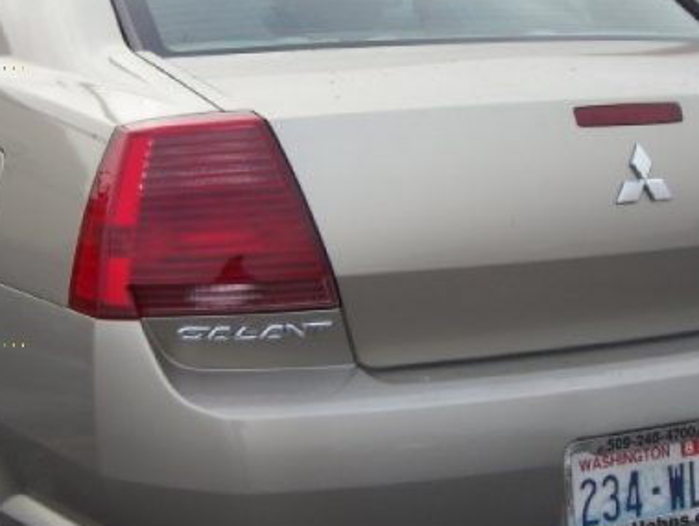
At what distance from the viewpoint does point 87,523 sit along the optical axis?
2.48 metres

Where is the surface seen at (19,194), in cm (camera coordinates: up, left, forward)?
(12, 59, 263)

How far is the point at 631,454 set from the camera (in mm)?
2503

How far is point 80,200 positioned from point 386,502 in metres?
0.70

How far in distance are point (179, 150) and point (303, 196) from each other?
21 centimetres

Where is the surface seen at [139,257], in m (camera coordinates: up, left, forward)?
(0.01, 0.33, 2.34)

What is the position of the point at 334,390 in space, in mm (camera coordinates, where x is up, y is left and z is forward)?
(-203, 23, 2352)

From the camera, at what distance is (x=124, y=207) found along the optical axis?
236 cm

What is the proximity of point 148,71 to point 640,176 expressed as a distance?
887 mm

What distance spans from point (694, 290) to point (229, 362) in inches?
32.9

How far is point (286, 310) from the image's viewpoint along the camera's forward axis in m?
2.34

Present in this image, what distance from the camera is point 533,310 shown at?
2.46 meters

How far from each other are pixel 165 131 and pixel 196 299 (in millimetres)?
277

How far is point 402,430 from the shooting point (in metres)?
2.34

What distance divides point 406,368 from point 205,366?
1.08ft

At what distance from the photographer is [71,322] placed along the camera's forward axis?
7.90 ft

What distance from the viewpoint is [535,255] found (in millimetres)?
2437

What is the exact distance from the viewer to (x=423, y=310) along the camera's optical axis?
239cm
